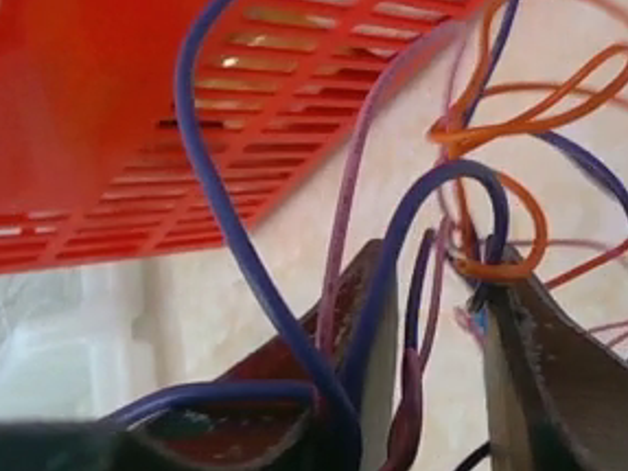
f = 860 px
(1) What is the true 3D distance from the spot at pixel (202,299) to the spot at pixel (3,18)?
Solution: about 313 mm
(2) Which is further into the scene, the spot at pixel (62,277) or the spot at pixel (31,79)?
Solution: the spot at pixel (62,277)
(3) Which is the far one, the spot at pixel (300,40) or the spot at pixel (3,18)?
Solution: the spot at pixel (300,40)
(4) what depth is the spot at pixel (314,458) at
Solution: about 86 mm
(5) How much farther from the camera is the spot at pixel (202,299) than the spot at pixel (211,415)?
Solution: about 478 mm
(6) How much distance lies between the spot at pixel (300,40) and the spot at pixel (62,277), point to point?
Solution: about 368 mm
